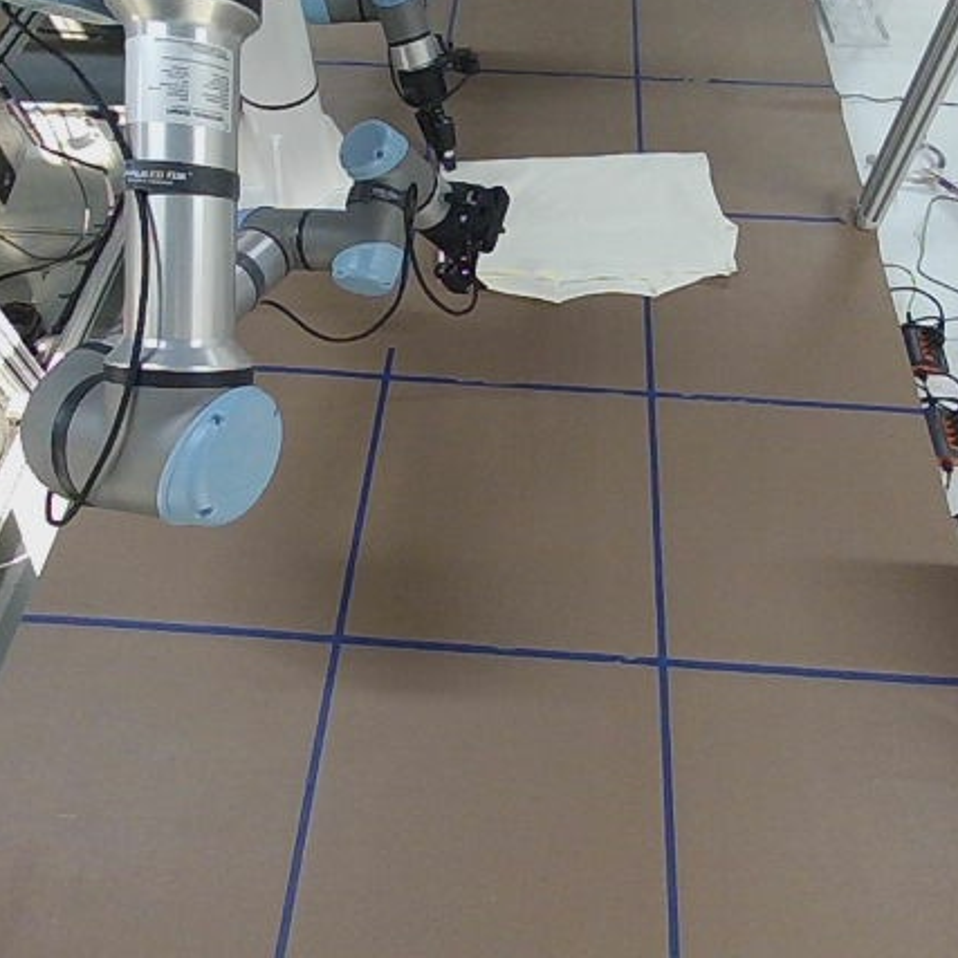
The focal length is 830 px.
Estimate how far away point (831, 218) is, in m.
1.45
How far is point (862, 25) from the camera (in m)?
1.94
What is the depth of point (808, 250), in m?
1.41
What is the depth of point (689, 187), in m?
1.46
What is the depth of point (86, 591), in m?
1.05
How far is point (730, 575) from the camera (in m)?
1.07
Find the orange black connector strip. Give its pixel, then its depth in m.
(950, 420), 1.273 m
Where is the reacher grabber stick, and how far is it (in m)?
(923, 173), 1.661 m
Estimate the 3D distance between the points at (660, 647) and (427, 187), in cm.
63.3
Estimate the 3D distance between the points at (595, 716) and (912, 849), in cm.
35.7
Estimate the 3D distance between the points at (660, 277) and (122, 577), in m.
0.91
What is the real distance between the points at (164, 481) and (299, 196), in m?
0.88
